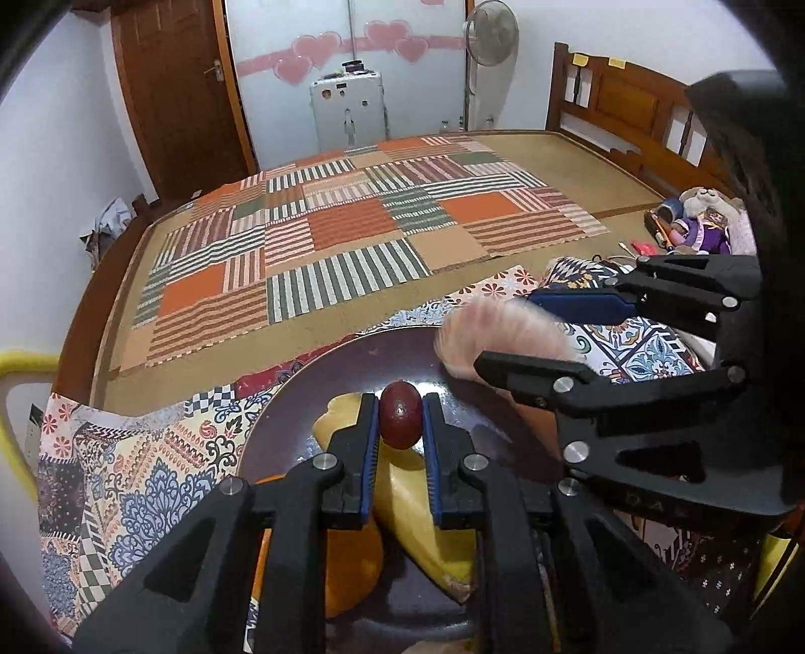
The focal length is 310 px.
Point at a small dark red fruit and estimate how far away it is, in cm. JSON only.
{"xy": [400, 422], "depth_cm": 10.6}
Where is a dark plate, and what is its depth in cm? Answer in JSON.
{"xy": [402, 348], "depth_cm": 18.3}
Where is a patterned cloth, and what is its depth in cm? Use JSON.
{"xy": [152, 452], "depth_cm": 16.1}
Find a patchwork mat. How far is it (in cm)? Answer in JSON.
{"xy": [352, 237], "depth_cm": 61.2}
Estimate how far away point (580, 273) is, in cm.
25.0
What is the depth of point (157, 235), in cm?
74.6
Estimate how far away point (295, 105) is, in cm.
138.1
